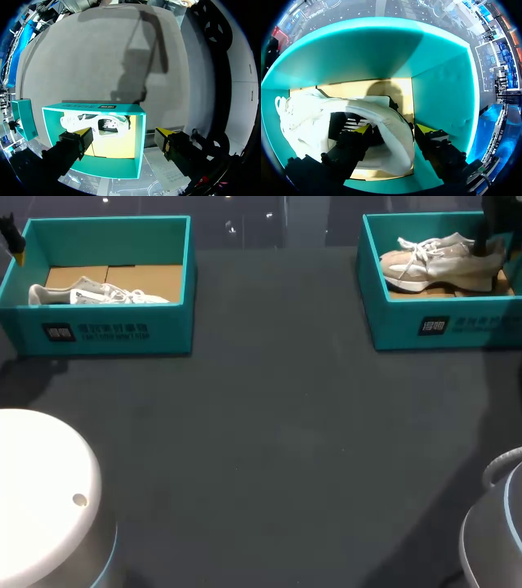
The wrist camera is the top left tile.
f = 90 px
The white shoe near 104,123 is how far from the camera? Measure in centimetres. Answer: 30.2 centimetres
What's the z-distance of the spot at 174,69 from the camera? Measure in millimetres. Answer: 342 millimetres
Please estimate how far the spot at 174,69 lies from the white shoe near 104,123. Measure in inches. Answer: 14.9 inches
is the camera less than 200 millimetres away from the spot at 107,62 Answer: nope
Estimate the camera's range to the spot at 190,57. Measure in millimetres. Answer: 337 millimetres
